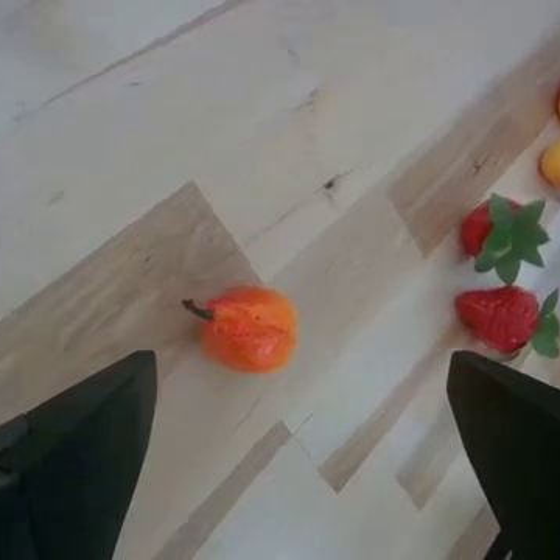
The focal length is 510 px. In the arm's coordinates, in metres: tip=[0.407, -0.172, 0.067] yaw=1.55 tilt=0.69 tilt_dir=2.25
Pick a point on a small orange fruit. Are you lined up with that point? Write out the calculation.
Small orange fruit: at (249, 329)
Going straight down, the gripper lands at: (183, 355)
Error right in the picture ≈ 0.012 m
Error up in the picture ≈ 0.009 m
Picture right, in the arm's axes = (cos(yaw), sin(yaw)) = (cos(1.55), sin(1.55)) = (0.021, 1.000)
Picture up, in the arm's axes = (-sin(yaw), cos(yaw)) = (-1.000, 0.021)
Move = error right * picture right + error up * picture up = 0.012 * (0.021, 1.000) + 0.009 * (-1.000, 0.021) = (-0.009, 0.012) m
Goal = tip + move = (0.407, -0.172) + (-0.009, 0.012) = (0.398, -0.160) m
Length of the move = sqrt((-0.009)^2 + 0.012^2) = 0.015 m
Lined up (within 0.02 m)? 0.015 < 0.02, so yes
